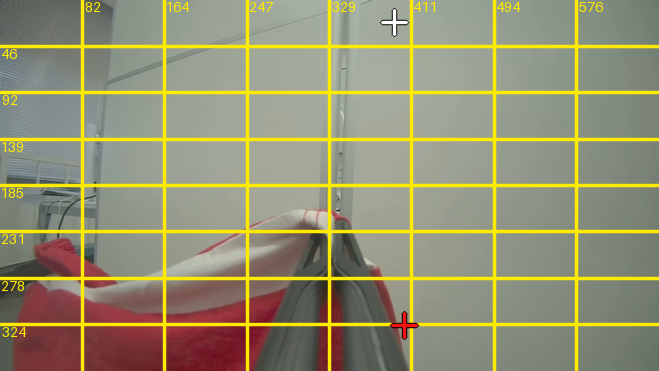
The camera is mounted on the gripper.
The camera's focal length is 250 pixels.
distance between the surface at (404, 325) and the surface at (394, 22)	621 millimetres.
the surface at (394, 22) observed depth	526 millimetres.
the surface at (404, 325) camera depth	500 millimetres.
